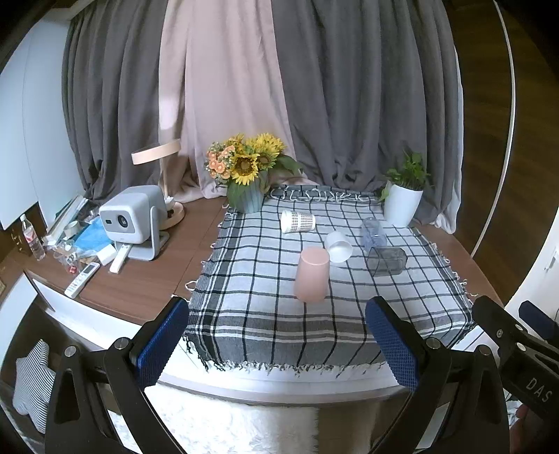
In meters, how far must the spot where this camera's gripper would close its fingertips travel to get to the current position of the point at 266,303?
0.325

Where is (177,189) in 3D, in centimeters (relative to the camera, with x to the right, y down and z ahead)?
(-43.6, -20.9, 85.5)

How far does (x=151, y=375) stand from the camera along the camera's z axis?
6.1cm

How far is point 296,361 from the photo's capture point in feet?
1.358

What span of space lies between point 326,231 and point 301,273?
0.283m

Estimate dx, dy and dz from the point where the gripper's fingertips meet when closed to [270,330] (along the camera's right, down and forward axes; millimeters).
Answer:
(-12, 143, 253)

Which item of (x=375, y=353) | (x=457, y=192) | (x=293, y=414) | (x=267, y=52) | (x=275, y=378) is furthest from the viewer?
(x=293, y=414)

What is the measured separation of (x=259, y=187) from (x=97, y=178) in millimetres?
899

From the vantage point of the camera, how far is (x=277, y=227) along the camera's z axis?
2.233 ft

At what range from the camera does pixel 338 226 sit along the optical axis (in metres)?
0.687

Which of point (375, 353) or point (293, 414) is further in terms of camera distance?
point (293, 414)

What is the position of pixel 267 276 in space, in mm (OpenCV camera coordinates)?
(-23, 94, 503)

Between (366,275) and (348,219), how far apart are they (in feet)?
0.906

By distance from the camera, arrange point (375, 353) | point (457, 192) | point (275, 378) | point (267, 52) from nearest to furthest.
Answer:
point (375, 353) < point (275, 378) < point (267, 52) < point (457, 192)

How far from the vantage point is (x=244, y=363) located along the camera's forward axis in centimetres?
43.6

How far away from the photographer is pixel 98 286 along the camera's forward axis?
1.443ft

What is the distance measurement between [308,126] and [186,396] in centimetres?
129.5

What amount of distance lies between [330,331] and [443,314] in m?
0.291

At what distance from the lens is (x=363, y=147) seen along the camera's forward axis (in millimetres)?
685

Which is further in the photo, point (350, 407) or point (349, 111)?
point (350, 407)

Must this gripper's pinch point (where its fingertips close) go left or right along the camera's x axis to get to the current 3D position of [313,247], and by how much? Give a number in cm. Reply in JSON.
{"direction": "right", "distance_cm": 7.4}

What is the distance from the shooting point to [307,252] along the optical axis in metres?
0.417

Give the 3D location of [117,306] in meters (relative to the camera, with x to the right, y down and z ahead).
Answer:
(-0.391, 0.169, 0.400)

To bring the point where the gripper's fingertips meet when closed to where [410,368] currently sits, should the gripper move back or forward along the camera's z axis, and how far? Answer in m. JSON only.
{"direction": "back", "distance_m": 0.073}

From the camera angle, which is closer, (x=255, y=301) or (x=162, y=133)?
(x=255, y=301)

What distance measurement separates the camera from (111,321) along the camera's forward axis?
40.8cm

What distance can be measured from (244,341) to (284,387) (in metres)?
0.316
